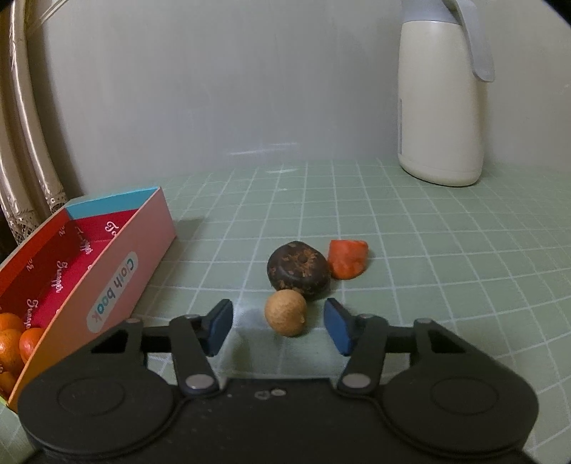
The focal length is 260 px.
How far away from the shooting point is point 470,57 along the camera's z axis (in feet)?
0.52

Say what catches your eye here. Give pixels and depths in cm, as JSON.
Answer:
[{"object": "tan fruit", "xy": [286, 312], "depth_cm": 14.4}]

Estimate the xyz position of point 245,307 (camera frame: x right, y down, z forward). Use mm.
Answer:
(-23, 45, 181)

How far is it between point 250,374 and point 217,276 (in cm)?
9.5

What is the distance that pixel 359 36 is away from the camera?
29.8 cm

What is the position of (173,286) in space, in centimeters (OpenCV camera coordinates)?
(-8.8, 3.7, 20.9)

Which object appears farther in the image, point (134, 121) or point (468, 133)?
point (134, 121)

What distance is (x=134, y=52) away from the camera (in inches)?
13.80

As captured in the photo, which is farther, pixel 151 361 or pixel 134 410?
pixel 151 361

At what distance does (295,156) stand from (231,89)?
6.33 inches

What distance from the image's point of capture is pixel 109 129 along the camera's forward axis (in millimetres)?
450

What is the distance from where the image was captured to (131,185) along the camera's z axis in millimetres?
516

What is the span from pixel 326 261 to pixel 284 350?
6.7 cm

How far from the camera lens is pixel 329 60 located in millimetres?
331

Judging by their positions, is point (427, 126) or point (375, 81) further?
point (375, 81)

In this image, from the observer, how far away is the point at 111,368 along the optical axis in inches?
2.11

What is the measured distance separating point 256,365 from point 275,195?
220 mm

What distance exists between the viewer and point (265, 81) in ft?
1.20
